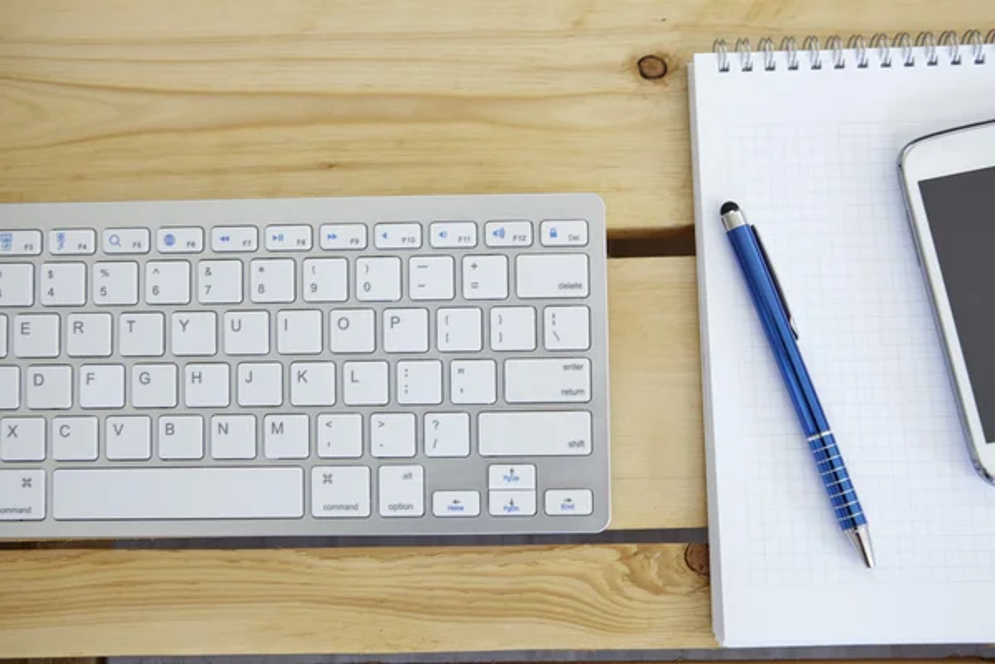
(1) Length of the straight line joining point (780, 389) and the blue pen at (798, 375) in inches? Return JSON.
Solution: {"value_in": 0.4}
(2) Quick one: depth of the pen grip in inches? Return JSON.
Solution: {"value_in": 18.0}
(3) What is the distance between the camera and the pen clip in inches? Return JSON.
Solution: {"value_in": 18.5}
(4) Depth to the blue pen, please. I need it in inches. Return JSON.
Solution: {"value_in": 18.2}
